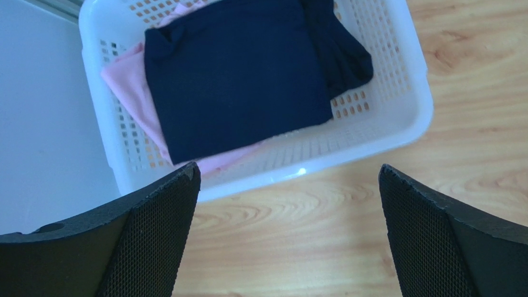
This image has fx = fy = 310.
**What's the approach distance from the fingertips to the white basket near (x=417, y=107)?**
Around 5.4 in

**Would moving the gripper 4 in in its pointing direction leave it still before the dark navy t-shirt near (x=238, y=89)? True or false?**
True

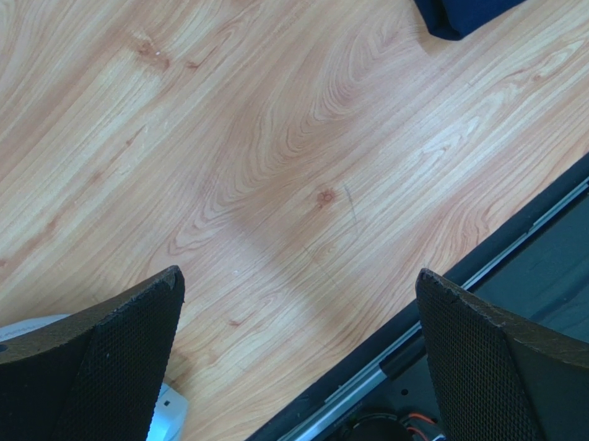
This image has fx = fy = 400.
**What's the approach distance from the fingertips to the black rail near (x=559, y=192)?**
Around 6.0 in

